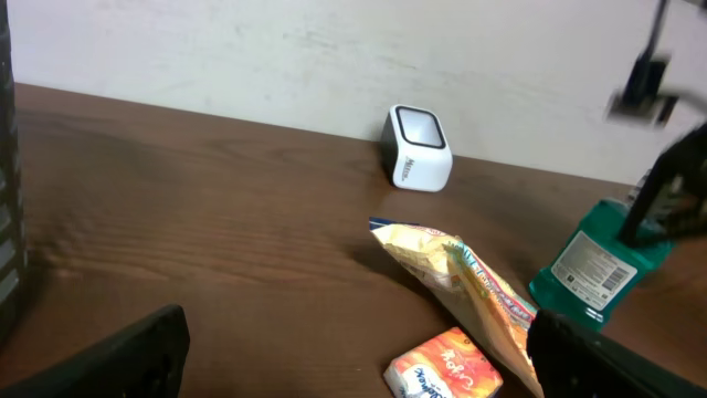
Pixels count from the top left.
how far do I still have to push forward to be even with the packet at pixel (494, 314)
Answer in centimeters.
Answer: 13.5 cm
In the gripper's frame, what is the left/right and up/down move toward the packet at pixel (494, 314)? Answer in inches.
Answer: 4.2 in to the right and 4.9 in down
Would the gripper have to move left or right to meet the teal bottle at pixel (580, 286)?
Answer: Right
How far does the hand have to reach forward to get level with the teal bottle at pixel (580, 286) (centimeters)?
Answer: 20.2 cm
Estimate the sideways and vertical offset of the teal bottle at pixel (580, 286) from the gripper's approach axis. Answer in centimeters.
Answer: 21.8 cm to the right and 15.6 cm down
